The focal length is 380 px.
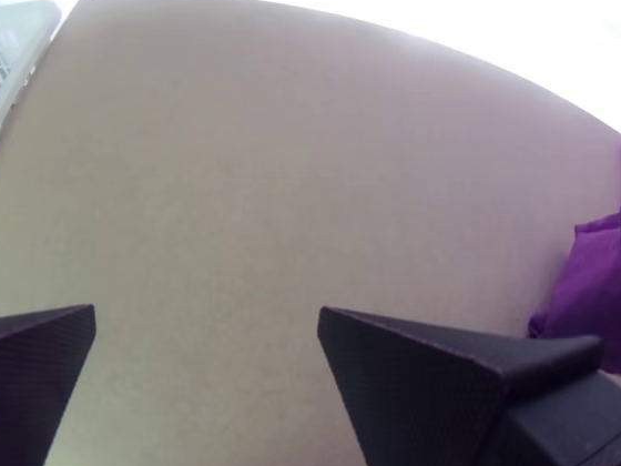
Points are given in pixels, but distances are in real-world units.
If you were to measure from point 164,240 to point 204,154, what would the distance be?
95 mm

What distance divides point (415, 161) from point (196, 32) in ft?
1.00

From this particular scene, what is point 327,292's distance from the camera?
1.081 ft

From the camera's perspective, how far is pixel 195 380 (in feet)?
0.90

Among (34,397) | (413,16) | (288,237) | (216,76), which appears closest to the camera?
(34,397)

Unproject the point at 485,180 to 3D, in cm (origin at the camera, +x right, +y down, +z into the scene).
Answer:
(21.9, -6.0, 43.5)

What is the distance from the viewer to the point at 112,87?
35.5 centimetres

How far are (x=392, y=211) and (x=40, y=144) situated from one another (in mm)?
364

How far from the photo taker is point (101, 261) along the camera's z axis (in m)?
0.29

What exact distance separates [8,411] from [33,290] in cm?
27.2

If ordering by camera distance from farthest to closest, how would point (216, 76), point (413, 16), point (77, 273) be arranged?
1. point (413, 16)
2. point (216, 76)
3. point (77, 273)

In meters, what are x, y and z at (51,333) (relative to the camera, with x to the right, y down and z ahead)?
(-0.056, 0.024, 0.069)

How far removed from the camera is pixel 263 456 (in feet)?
0.87

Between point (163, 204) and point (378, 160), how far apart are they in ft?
0.74

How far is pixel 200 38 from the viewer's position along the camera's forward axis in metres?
0.41

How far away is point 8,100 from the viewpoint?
29.9 centimetres

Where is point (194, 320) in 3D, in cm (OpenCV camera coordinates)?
(-9.0, 7.1, 29.1)

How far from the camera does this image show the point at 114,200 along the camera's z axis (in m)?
0.31

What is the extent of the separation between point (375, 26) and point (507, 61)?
1.687 feet

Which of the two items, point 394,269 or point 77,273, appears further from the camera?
point 394,269

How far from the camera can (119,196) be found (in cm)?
31.1

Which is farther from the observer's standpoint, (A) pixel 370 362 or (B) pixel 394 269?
(B) pixel 394 269

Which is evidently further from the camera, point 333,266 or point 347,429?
point 333,266
